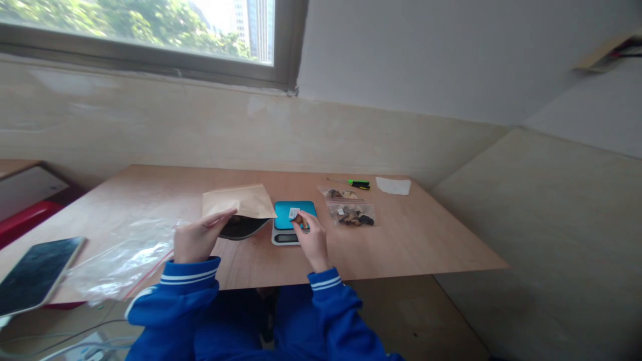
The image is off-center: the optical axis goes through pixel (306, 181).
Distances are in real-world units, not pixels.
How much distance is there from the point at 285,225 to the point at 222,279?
19.7 centimetres

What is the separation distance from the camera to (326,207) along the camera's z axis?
0.546 meters

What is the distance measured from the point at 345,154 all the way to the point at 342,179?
15.2cm

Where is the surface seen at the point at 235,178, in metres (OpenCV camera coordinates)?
(-0.280, -0.018, 0.634)

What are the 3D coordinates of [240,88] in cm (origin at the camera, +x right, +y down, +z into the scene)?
(-18.6, -35.2, 45.3)

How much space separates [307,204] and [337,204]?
4.04 inches

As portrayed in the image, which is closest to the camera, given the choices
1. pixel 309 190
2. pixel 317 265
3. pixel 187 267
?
pixel 187 267

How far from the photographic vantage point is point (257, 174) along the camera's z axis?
0.664m

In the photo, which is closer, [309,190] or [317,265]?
[317,265]

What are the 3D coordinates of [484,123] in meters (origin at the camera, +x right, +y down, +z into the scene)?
(0.686, -0.298, 0.617)

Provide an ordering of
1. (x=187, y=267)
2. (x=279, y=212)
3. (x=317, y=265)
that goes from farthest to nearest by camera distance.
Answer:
(x=279, y=212), (x=317, y=265), (x=187, y=267)

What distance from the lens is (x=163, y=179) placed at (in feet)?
1.920

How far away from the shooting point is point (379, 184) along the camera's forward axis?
2.395ft

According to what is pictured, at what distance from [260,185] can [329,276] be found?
1.269ft

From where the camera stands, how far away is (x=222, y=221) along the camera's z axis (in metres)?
0.300

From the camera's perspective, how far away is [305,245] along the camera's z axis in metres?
0.334

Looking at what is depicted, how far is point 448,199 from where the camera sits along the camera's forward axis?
0.806 m

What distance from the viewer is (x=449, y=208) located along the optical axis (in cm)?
80.1

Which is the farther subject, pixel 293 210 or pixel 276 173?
pixel 276 173

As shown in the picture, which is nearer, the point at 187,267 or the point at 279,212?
the point at 187,267

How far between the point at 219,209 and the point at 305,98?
1.579 ft

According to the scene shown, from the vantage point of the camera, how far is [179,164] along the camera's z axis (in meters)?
0.650

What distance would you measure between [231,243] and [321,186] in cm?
38.3
